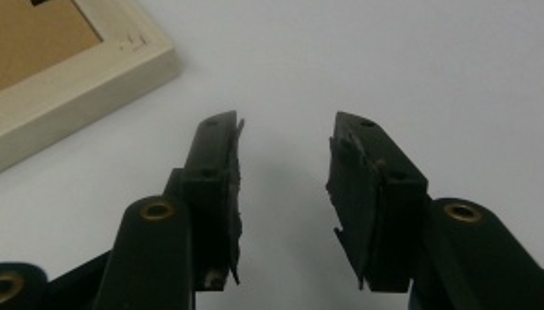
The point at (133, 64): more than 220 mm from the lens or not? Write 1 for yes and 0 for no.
0
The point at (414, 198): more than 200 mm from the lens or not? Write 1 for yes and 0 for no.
0
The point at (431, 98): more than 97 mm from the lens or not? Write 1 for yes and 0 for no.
1
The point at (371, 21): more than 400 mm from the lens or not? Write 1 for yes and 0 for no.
0
